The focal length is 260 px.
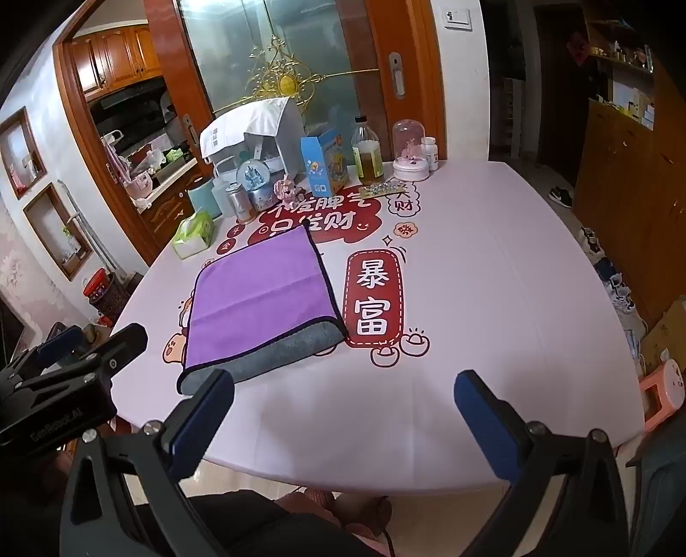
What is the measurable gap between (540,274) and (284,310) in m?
0.468

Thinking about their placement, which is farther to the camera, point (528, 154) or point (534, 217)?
point (528, 154)

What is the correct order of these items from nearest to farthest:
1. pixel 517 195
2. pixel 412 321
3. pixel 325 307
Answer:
1. pixel 412 321
2. pixel 325 307
3. pixel 517 195

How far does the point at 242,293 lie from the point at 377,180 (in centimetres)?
47.3

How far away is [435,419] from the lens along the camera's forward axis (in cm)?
27.9

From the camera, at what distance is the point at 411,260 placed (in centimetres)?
46.2

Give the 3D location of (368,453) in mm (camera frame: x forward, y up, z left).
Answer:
(268, -187, -29)

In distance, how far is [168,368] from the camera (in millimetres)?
395

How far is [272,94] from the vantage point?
66.3 cm

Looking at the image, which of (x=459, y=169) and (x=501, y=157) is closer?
(x=459, y=169)

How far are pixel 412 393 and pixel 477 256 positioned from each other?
0.289m

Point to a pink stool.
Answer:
(660, 390)

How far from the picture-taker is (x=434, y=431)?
26.9cm

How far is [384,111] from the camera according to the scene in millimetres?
699

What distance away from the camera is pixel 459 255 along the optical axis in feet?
1.479

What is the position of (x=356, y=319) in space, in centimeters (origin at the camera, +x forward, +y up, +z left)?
(40.0, -3.8, -1.8)

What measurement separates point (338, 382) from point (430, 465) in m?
0.162

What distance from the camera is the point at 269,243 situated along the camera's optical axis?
0.576 metres
